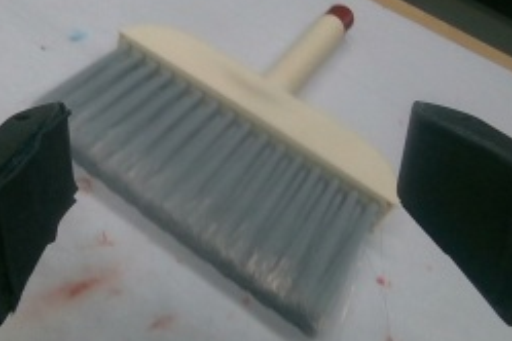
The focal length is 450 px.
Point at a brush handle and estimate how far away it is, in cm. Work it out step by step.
Pixel: (311, 48)
Edges: (300, 37), (325, 59)
Apparent span = sqrt((325 - 300)^2 + (59 - 37)^2) = 33 px
Physical span ≈ 2.1 cm
Distance = focal length * physical span / apparent span = 450 * 2.1 / 33 = 28.6 cm
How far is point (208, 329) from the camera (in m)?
0.157
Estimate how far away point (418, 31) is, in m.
0.398
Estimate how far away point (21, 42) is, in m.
0.242
